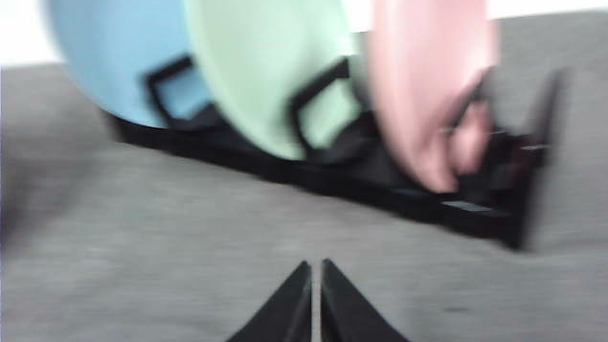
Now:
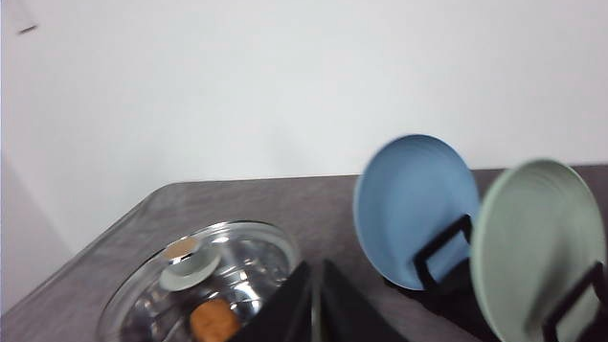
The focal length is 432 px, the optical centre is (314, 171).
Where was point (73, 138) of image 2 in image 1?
out of view
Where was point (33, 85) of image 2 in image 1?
out of view
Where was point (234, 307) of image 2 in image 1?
out of view
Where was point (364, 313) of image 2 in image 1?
on the gripper
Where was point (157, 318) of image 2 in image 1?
out of view
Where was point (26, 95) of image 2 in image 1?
out of view
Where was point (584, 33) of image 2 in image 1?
out of view
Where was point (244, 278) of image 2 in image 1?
out of view
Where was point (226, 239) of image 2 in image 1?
out of view
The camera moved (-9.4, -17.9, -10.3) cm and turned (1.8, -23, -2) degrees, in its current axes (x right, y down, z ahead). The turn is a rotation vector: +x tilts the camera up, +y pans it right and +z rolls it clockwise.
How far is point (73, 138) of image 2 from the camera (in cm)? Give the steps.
Same point in image 1: out of view, so can't triangulate
Depth by eye ~ 121.7 cm
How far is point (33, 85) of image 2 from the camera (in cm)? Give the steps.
Same point in image 1: out of view, so can't triangulate
Depth by eye ~ 115.7 cm
